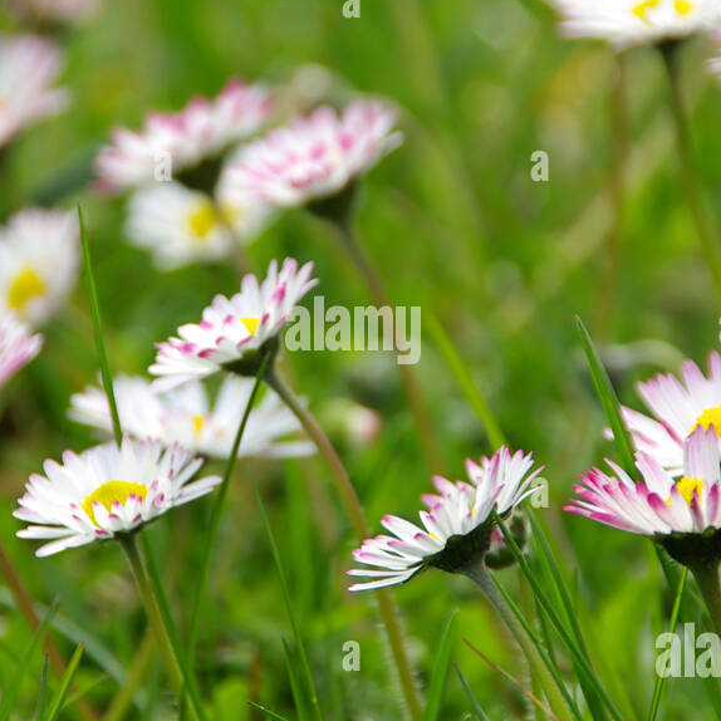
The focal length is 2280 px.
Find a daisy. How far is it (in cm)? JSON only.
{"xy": [194, 416], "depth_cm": 26.3}
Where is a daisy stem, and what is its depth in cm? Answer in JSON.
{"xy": [362, 526], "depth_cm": 24.8}
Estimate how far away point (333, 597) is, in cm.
28.3
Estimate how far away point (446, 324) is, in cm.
35.5
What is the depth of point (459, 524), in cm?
21.5
